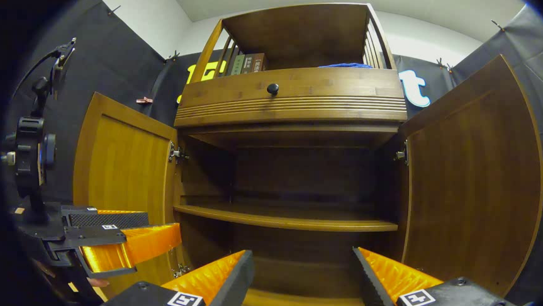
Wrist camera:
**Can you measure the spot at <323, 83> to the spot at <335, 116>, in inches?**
Somewhere around 3.9 in.

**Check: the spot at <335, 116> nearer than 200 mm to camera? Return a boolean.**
False

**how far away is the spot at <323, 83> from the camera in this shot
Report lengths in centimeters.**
Looks like 41.4 cm.

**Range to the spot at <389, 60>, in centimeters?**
About 39.7 cm.

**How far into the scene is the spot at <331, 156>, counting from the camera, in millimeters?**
About 760 mm.

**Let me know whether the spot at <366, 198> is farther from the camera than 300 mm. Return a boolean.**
True

